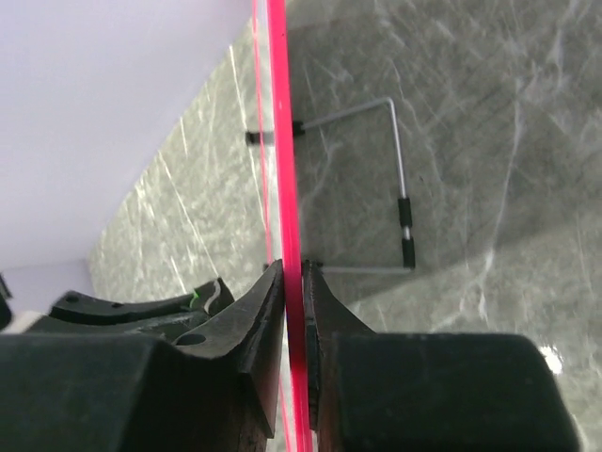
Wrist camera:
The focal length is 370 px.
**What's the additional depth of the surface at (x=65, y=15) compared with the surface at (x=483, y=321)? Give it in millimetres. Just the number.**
60

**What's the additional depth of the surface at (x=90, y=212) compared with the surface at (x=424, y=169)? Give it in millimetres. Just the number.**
446

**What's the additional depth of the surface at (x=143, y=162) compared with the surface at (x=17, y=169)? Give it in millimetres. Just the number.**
105

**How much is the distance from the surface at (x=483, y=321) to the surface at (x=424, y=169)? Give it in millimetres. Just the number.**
130

